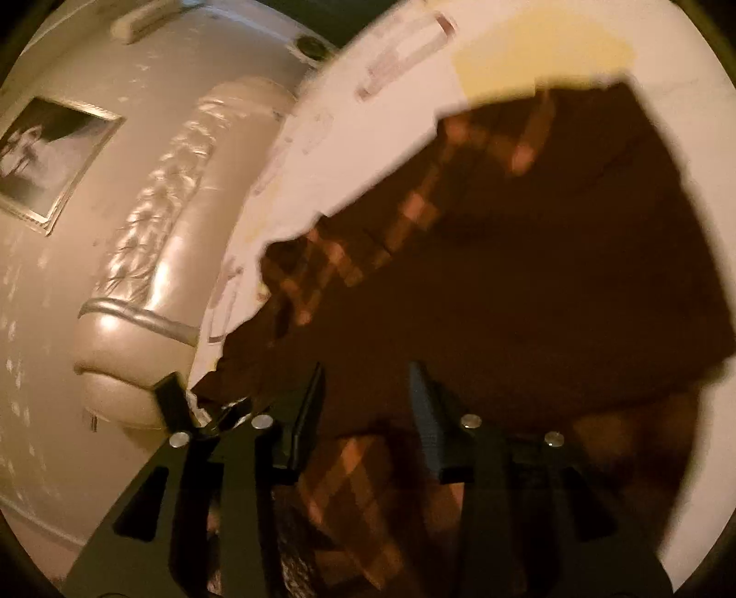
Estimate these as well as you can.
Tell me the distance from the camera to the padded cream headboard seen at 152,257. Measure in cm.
87.5 centimeters.
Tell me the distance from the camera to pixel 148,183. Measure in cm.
94.4 centimeters.
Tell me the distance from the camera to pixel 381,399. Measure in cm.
16.9 centimeters.
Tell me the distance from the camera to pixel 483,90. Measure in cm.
19.3 centimeters.
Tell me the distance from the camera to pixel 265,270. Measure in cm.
33.2 centimeters.
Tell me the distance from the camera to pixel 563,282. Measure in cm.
10.6 centimeters.
